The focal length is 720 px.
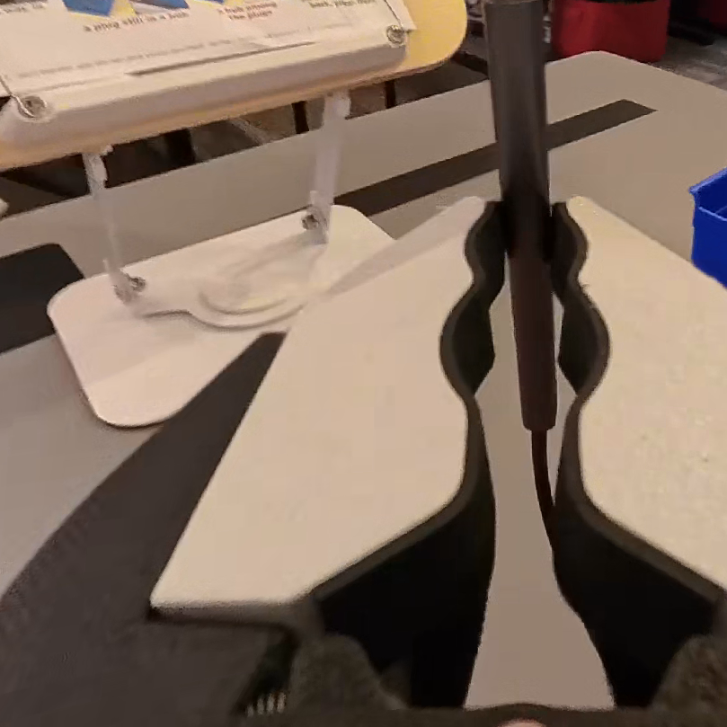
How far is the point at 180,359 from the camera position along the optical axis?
0.482 m

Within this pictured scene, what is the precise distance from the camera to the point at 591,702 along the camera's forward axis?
0.295 m

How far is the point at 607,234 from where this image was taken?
10.6 centimetres

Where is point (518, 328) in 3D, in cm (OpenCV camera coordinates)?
(3.3, -0.8, 14.4)

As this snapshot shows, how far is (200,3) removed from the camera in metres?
0.394

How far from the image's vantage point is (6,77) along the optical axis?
14.11 inches

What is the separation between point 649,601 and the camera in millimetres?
66

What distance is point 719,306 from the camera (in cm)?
9.0

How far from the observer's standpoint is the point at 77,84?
1.196 feet

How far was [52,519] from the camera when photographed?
407 mm
